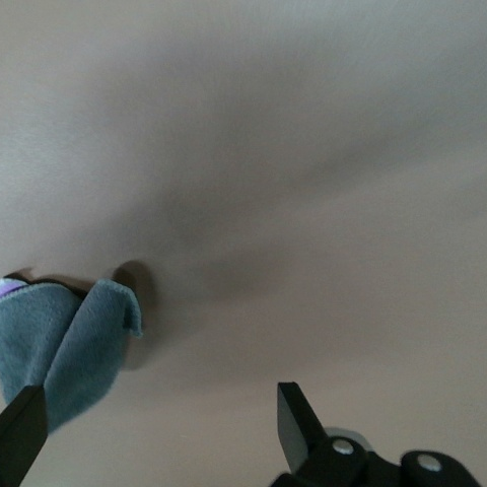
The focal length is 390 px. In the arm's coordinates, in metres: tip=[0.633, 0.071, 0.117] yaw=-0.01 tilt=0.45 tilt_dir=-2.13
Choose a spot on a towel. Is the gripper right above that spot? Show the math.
Towel: at (48, 337)
Going straight down, the gripper lands at: (215, 249)
Offset right in the picture ≈ -0.114 m
Offset up in the picture ≈ -0.065 m
Picture right, in the arm's axes = (cos(yaw), sin(yaw)) = (cos(-0.01), sin(-0.01)) = (1.000, -0.010)
Picture up, in the arm's axes = (-sin(yaw), cos(yaw)) = (0.010, 1.000)
Move = offset right · picture right + offset up · picture up = -0.114 · (1.000, -0.010) + (-0.065) · (0.010, 1.000) = (-0.115, -0.064) m
Target = tip + move = (0.633, 0.071) + (-0.115, -0.064) = (0.518, 0.007) m
Length of the move = √((-0.115)² + (-0.064)²) = 0.132 m
Lined up (within 0.02 m)? 0.132 ≥ 0.02, so no
